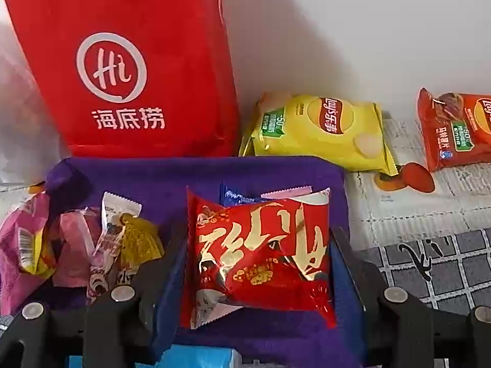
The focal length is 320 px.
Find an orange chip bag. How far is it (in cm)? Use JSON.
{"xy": [464, 128], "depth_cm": 36.3}
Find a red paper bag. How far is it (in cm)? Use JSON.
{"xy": [121, 33], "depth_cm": 26.3}
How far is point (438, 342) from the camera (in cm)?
6.0
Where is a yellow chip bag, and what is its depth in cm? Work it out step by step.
Position in the image: (343, 132)
Endpoints: (253, 123), (383, 139)
Size in pixels = √((383 − 253)² + (139 − 123)²) = 131 px
Actual size ≈ 16.2 cm
Depth = focal length × actual size / size in pixels = 320 × 16.2 / 131 = 39.6 cm
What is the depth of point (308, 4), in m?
0.364
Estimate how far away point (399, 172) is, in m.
0.374
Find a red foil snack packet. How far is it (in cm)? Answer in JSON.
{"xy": [254, 254], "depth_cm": 9.9}
